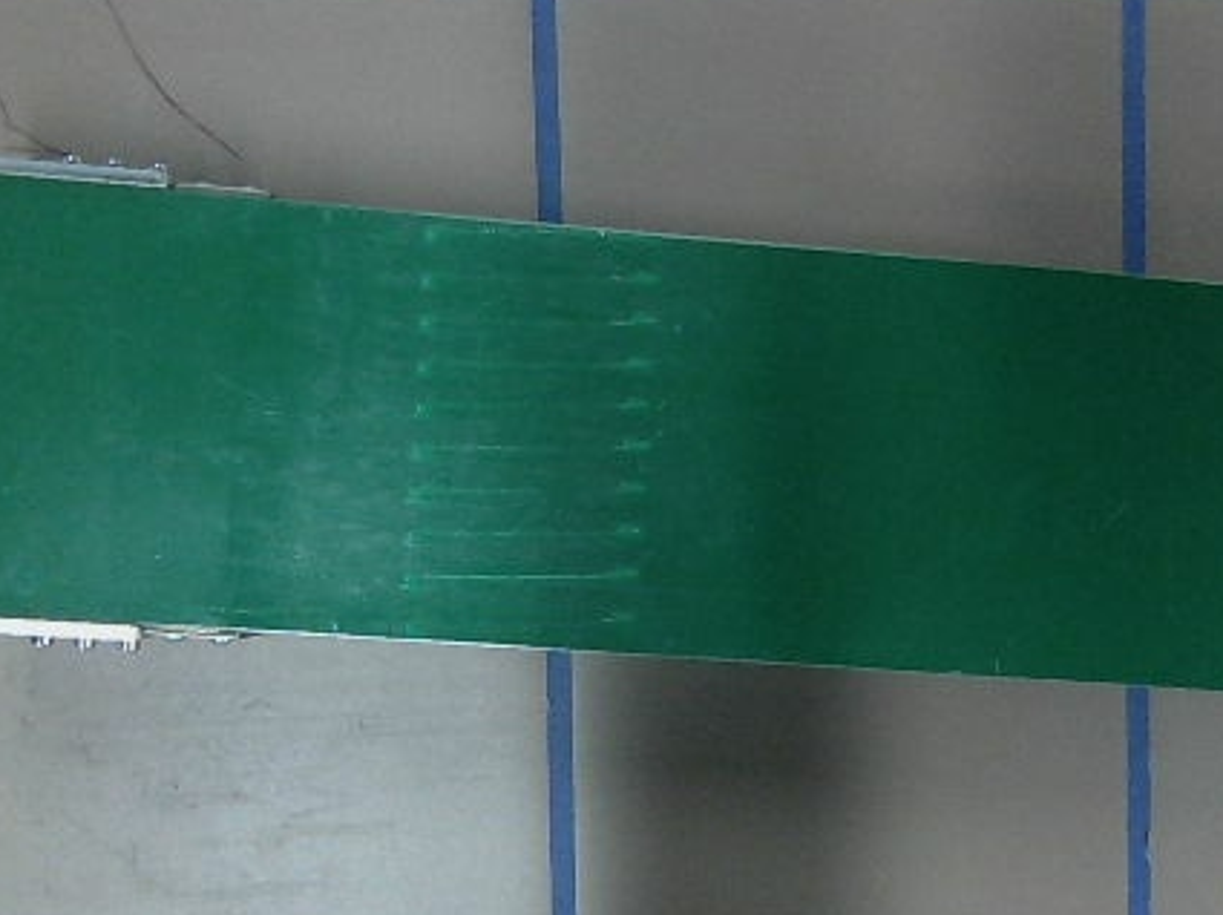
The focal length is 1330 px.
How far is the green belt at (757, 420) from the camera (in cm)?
47.5
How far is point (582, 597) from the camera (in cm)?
46.8
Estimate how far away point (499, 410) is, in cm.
46.6
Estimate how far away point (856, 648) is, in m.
0.475
